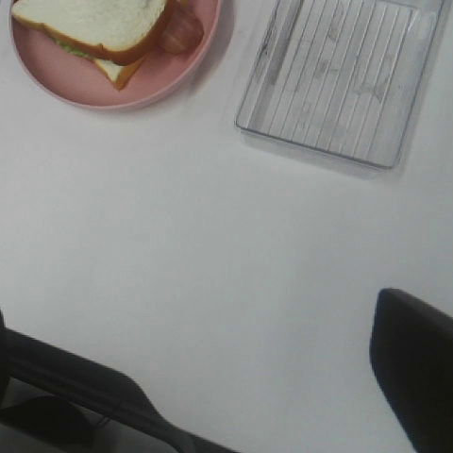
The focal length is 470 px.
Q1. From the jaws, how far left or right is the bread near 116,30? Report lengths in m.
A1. 0.049 m to the left, approximately.

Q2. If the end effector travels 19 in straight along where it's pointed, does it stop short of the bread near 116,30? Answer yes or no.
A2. no

